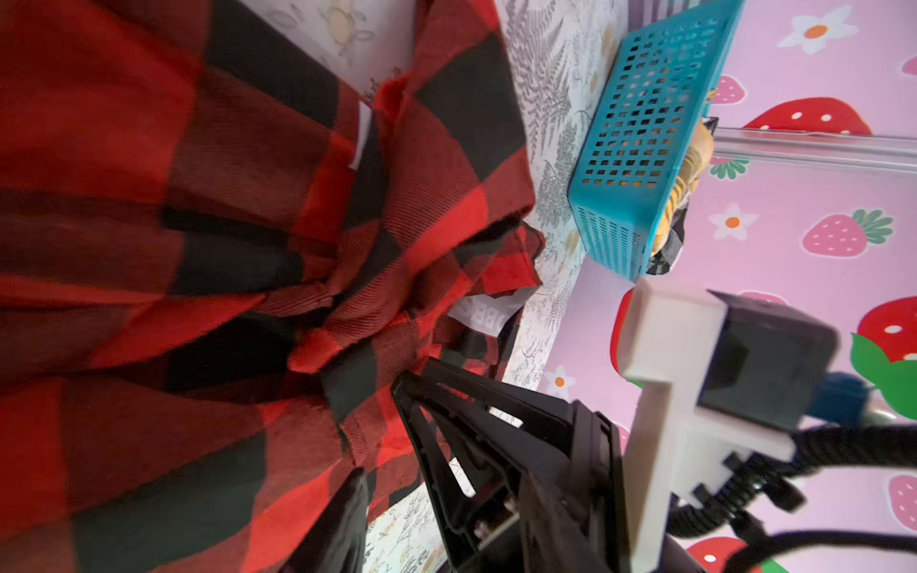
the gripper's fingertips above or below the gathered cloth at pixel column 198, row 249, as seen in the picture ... below
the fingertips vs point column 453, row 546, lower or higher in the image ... higher
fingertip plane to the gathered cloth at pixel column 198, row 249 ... 0.018 m
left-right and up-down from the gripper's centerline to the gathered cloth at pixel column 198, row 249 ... left 0.063 m and up 0.062 m
